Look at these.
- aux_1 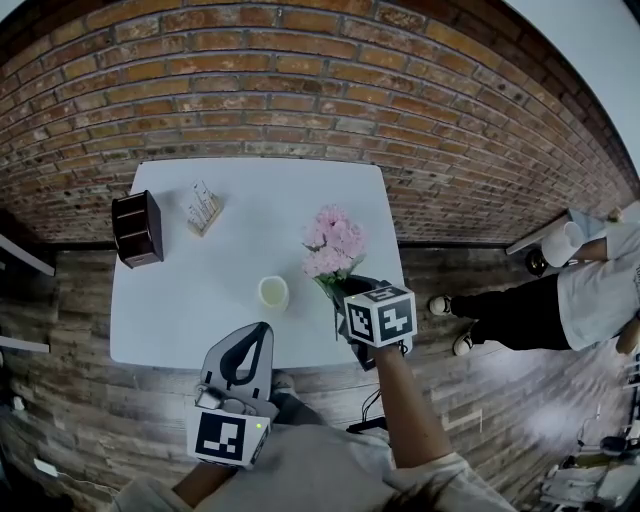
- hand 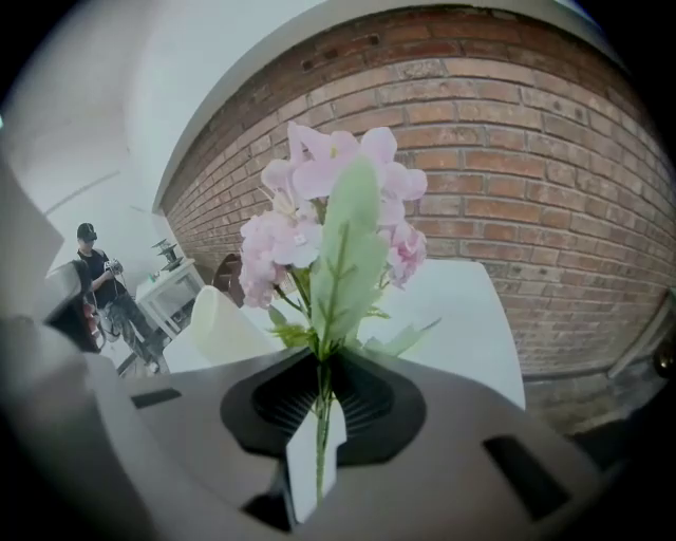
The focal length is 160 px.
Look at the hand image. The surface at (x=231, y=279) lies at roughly 410 mm from the camera.
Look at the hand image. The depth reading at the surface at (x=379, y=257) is 78 mm.
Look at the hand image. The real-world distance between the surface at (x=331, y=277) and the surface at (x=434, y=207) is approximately 418 mm.
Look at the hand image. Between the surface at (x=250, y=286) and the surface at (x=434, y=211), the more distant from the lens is the surface at (x=434, y=211).
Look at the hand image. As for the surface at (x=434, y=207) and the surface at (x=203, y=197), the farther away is the surface at (x=203, y=197).
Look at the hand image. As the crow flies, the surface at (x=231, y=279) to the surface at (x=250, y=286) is 388 mm.
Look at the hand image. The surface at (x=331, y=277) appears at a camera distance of 80 mm.
